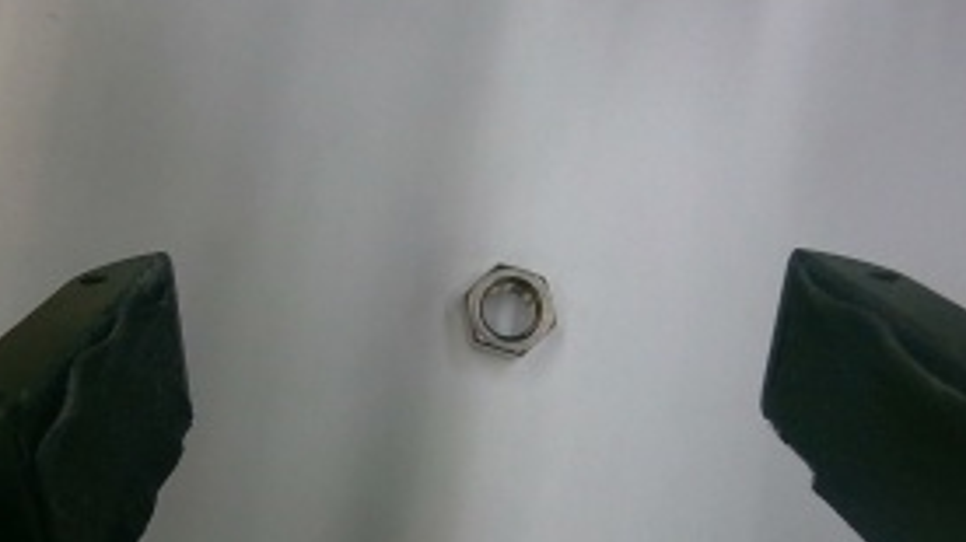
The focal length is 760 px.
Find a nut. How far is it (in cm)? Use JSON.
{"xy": [509, 284], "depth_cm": 19.1}
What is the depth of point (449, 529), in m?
0.190
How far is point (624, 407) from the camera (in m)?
0.195
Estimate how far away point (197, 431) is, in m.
0.191
